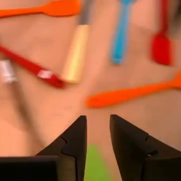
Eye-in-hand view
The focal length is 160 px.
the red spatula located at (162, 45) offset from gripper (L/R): right by 5 inches
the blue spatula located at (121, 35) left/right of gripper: right
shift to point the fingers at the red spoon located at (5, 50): left by 5 inches; up by 1 inch
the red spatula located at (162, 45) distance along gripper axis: 7 inches
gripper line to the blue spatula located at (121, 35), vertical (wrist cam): up by 2 inches
